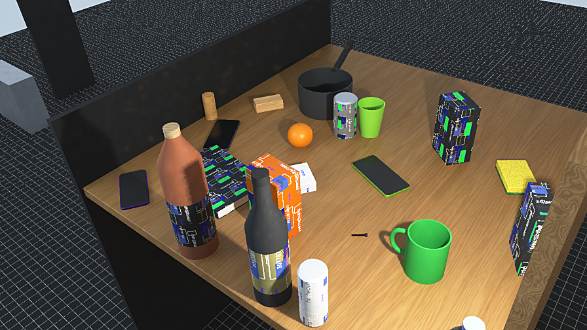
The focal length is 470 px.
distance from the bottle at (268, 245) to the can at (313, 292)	11.2 centimeters
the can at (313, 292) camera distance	81.1 centimeters
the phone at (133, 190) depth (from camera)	120.5 centimeters
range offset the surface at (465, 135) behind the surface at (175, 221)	22.9 centimeters
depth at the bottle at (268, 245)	81.0 centimeters
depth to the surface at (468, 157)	123.6 centimeters
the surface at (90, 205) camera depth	127.2 centimeters
